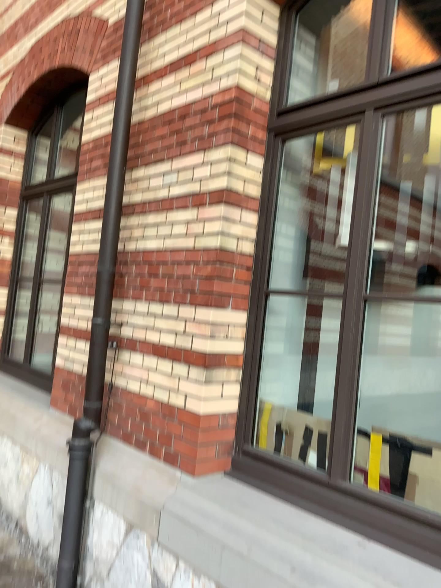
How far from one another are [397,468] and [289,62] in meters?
2.03

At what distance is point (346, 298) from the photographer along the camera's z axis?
204cm

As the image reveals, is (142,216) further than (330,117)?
Yes

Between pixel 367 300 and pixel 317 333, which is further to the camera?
pixel 317 333

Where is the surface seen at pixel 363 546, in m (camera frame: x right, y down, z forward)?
(0.49, 0.89, 1.67)

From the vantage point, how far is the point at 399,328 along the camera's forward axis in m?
2.39

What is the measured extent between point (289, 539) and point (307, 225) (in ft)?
5.04

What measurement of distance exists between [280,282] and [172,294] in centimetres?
61

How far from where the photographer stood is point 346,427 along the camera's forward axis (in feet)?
6.66

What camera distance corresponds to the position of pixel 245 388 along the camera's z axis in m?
2.39

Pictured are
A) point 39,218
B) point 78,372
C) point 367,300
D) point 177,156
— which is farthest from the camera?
point 39,218

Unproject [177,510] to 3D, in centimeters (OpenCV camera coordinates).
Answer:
(-19, 99, 218)

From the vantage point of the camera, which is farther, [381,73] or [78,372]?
[78,372]

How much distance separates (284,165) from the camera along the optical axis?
8.81ft

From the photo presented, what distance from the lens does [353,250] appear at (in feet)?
6.68

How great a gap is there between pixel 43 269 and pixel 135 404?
221 centimetres

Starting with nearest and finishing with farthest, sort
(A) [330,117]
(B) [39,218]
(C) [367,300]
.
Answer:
(C) [367,300] → (A) [330,117] → (B) [39,218]

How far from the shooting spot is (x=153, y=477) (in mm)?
2385

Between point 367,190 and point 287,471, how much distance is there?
4.09ft

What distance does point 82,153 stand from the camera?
349 centimetres

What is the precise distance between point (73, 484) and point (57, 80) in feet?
10.9

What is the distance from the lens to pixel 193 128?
2.54 meters

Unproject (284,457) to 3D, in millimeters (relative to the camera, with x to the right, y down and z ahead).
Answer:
(301, 783, 2260)
